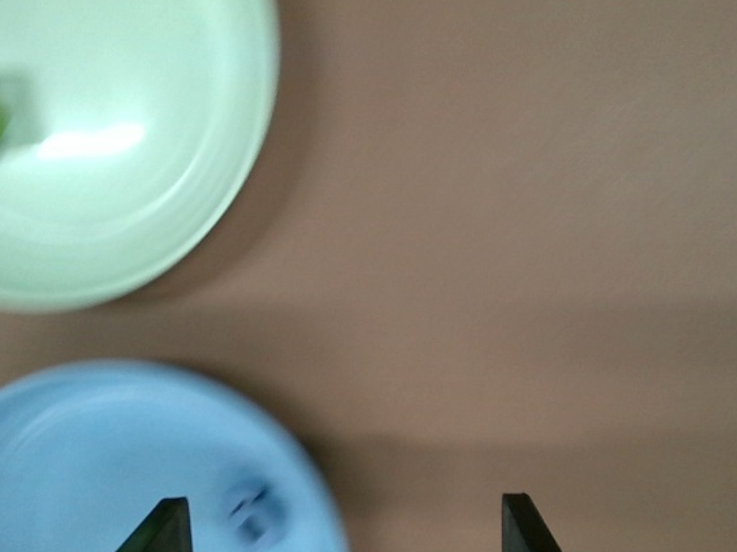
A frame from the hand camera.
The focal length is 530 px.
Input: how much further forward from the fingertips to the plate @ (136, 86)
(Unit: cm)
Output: 8.5 centimetres.
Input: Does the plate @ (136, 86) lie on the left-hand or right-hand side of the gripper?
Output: Left.
